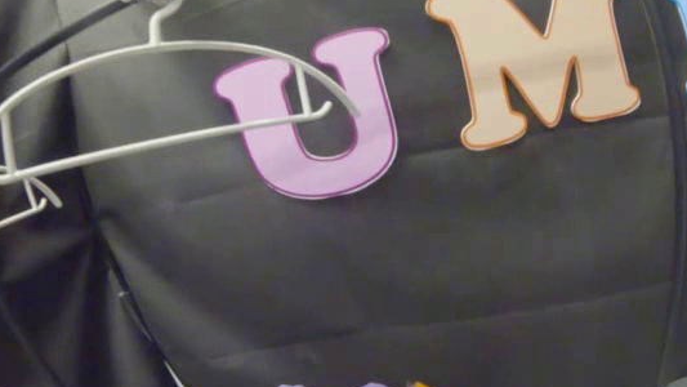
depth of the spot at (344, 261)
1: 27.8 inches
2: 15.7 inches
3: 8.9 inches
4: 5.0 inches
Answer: 1
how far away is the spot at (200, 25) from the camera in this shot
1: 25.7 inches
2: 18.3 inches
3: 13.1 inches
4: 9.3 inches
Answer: 1
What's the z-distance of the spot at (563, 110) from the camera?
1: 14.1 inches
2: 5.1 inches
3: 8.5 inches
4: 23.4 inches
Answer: 4
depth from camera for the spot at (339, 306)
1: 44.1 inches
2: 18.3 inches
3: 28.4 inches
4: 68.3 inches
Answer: 3
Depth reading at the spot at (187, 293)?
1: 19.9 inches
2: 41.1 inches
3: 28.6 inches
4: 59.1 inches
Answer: 3
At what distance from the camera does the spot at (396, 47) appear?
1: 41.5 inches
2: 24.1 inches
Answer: 2
